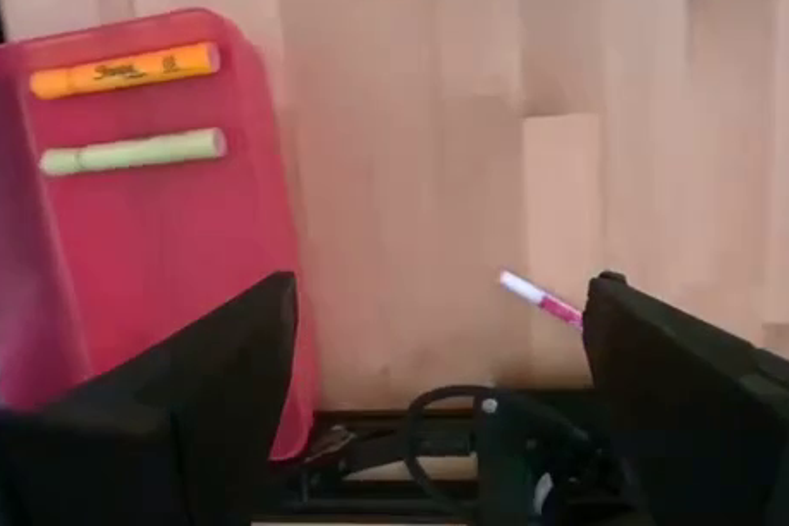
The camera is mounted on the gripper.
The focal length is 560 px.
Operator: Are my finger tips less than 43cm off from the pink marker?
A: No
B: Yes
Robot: B: Yes
